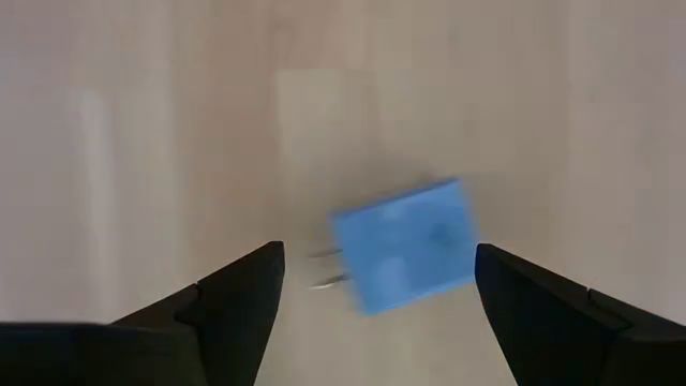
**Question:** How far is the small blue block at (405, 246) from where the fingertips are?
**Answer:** 3.9 centimeters

